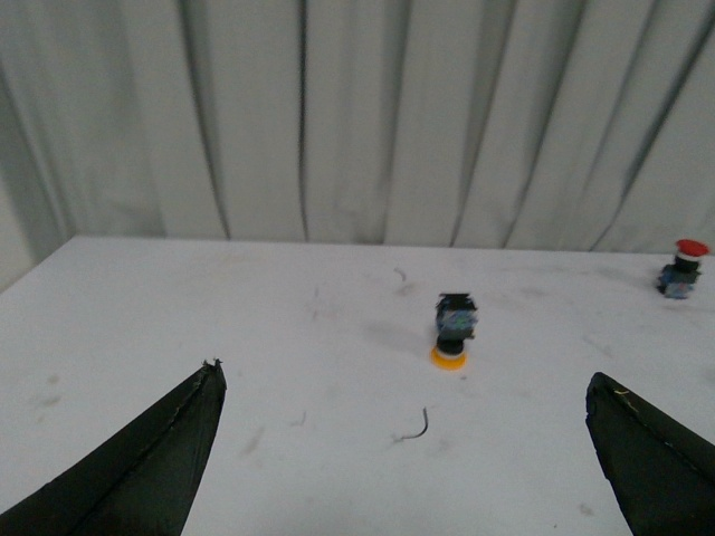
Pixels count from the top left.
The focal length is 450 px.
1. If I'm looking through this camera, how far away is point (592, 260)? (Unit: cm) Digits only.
69.3
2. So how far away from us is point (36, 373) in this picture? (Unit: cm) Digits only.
44.8
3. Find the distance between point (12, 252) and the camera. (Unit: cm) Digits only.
59.0
